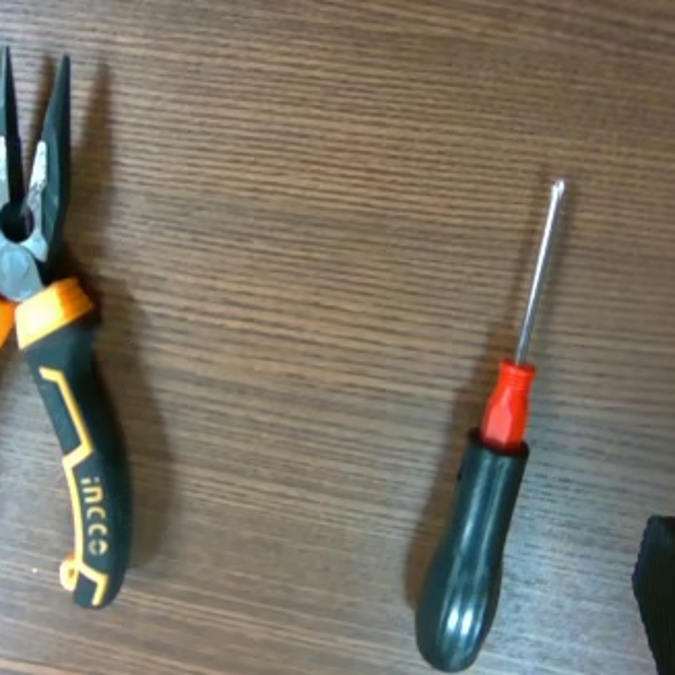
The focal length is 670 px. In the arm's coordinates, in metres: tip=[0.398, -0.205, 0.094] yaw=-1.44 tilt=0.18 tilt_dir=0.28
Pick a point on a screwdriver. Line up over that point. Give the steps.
Screwdriver: pixel (459, 589)
Where the gripper would land: (325, 333)
Error right in the image ≈ 0.039 m
Error up in the image ≈ -0.071 m
Image right, in the arm's axes = (cos(yaw), sin(yaw)) = (cos(-1.44), sin(-1.44)) = (0.130, -0.991)
Image up, in the arm's axes = (-sin(yaw), cos(yaw)) = (0.991, 0.130)
Move = error right × image right + error up × image up = 0.039 × (0.130, -0.991) + (-0.071) × (0.991, 0.130) = (-0.065, -0.048) m
Target = tip + move = (0.398, -0.205) + (-0.065, -0.048) = (0.333, -0.253) m
Distance to move = √((-0.065)² + (-0.048)²) = 0.081 m
Already lined up (within 0.02 m)? 0.081 ≥ 0.02, so no
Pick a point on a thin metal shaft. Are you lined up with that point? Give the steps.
Thin metal shaft: pixel (560, 186)
Where the gripper would land: (325, 333)
Error right in the image ≈ 0.063 m
Error up in the image ≈ 0.043 m
Image right, in the arm's axes = (cos(yaw), sin(yaw)) = (cos(-1.44), sin(-1.44)) = (0.130, -0.991)
Image up, in the arm's axes = (-sin(yaw), cos(yaw)) = (0.991, 0.130)
Move = error right × image right + error up × image up = 0.063 × (0.130, -0.991) + 0.043 × (0.991, 0.130) = (0.051, -0.057) m
Target = tip + move = (0.398, -0.205) + (0.051, -0.057) = (0.449, -0.262) m
Distance to move = √(0.051² + (-0.057)²) = 0.076 m
Lined up (within 0.02 m)? 0.076 ≥ 0.02, so no
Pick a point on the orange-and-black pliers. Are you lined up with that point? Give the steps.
Orange-and-black pliers: pixel (1, 296)
Where the gripper would land: (325, 333)
Error right in the image ≈ -0.090 m
Error up in the image ≈ 0.012 m
Image right, in the arm's axes = (cos(yaw), sin(yaw)) = (cos(-1.44), sin(-1.44)) = (0.130, -0.991)
Image up, in the arm's axes = (-sin(yaw), cos(yaw)) = (0.991, 0.130)
Move = error right × image right + error up × image up = -0.090 × (0.130, -0.991) + 0.012 × (0.991, 0.130) = (0.000, 0.091) m
Target = tip + move = (0.398, -0.205) + (0.000, 0.091) = (0.398, -0.114) m
Distance to move = √(0.000² + 0.091²) = 0.091 m
Lined up (within 0.02 m)? 0.091 ≥ 0.02, so no
